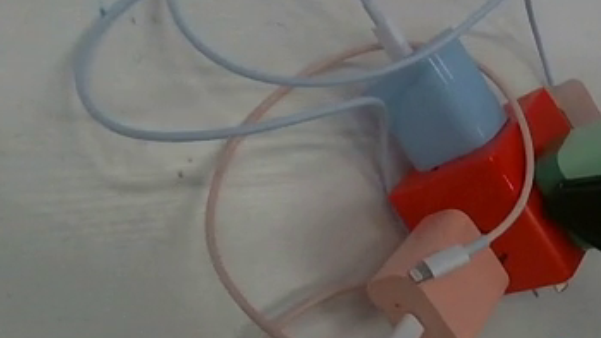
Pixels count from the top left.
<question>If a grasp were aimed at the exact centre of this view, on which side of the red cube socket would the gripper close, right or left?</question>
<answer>Left.</answer>
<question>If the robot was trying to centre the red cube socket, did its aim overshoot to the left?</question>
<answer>Yes.</answer>
